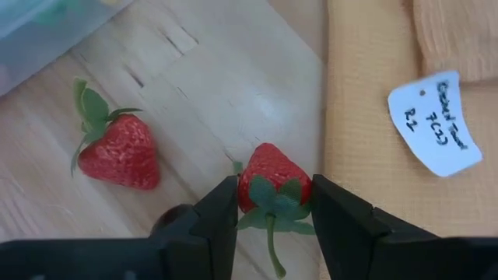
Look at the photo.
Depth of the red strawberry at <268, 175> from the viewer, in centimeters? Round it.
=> around 10 cm
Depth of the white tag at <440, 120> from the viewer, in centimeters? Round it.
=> around 13 cm
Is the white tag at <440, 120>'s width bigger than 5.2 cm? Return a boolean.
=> false
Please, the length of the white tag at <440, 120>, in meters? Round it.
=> around 0.05 m
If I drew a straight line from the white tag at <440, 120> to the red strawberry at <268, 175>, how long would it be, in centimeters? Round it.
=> around 10 cm
